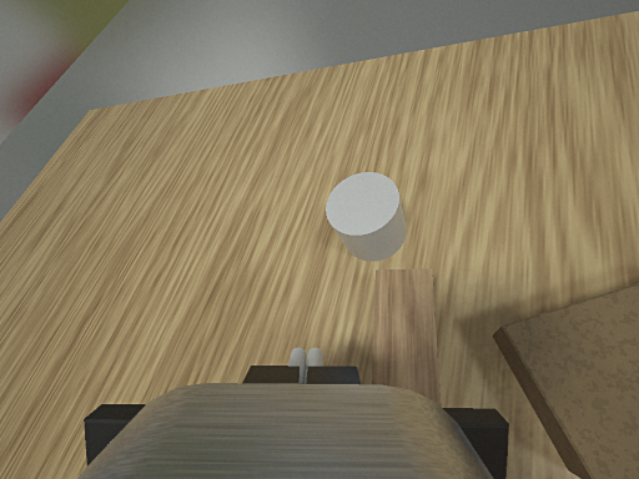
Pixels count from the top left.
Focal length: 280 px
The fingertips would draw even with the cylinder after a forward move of 4.7cm.
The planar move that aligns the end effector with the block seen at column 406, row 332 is 4.4cm to the right and 0.3cm up.
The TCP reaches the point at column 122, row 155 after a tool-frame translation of 26.4cm to the left, 13.9cm up and 27.6cm forward.
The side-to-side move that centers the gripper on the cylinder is 3.0cm to the right.
